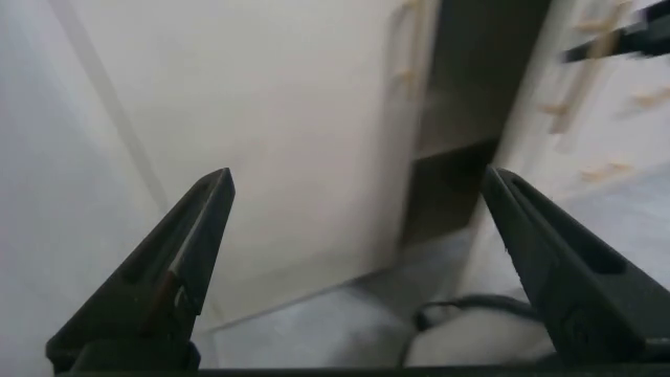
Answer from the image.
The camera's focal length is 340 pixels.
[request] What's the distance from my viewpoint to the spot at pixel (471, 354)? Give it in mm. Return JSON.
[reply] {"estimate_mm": 522}
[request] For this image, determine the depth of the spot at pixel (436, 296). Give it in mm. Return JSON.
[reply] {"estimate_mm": 812}
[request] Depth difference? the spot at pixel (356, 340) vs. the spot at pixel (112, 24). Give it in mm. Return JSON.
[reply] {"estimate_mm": 459}
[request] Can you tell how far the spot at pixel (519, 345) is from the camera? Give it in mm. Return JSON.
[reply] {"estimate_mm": 528}
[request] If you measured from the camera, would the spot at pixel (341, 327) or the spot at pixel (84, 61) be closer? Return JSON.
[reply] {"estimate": "spot at pixel (84, 61)"}
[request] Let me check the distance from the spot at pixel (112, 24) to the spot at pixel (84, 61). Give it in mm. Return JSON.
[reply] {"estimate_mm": 42}
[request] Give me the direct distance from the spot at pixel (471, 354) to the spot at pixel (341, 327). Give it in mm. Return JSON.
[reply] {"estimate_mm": 314}
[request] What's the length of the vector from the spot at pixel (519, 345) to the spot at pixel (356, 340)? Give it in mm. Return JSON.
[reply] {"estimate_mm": 338}
